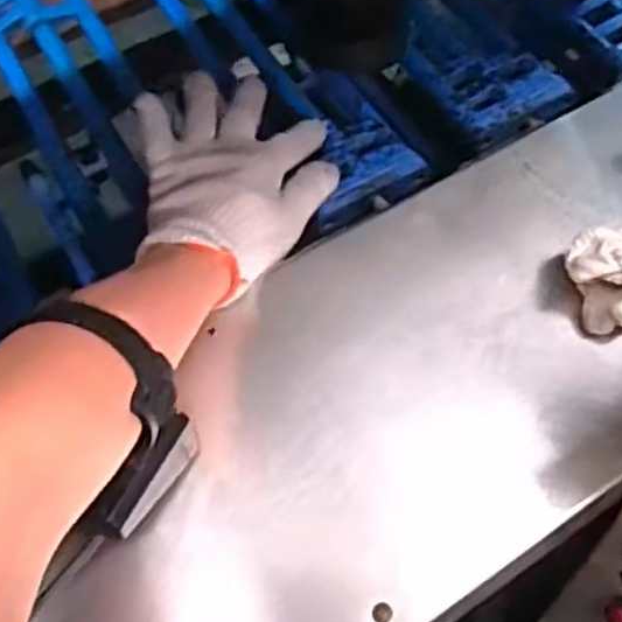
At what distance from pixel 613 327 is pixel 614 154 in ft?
0.489

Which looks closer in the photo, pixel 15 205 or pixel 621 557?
pixel 621 557

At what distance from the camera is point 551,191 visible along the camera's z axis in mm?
550

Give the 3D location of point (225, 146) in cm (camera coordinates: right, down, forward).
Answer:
(-5.7, -11.3, 57.3)

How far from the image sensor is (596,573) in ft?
1.886

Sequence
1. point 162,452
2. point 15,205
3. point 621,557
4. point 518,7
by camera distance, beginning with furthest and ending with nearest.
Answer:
point 15,205 > point 518,7 > point 621,557 > point 162,452

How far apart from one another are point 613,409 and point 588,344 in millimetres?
41

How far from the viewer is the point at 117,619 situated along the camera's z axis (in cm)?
48.2

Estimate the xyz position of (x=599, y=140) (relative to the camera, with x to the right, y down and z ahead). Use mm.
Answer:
(208, -123, 575)

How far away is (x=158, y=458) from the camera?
43.8 centimetres

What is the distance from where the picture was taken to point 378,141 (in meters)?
0.623

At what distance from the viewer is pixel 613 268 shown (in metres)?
0.463

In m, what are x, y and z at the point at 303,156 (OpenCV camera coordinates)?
(-0.004, -0.111, 0.595)

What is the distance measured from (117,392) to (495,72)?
0.420m

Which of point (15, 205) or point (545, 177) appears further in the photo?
point (15, 205)

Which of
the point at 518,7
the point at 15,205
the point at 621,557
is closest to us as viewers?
the point at 621,557

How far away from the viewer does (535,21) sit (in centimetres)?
67.7

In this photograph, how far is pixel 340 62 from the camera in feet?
2.150

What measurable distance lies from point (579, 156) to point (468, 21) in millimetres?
187

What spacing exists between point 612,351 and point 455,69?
0.916 feet

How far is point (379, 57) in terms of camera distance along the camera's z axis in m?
0.659

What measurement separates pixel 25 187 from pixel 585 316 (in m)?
0.637
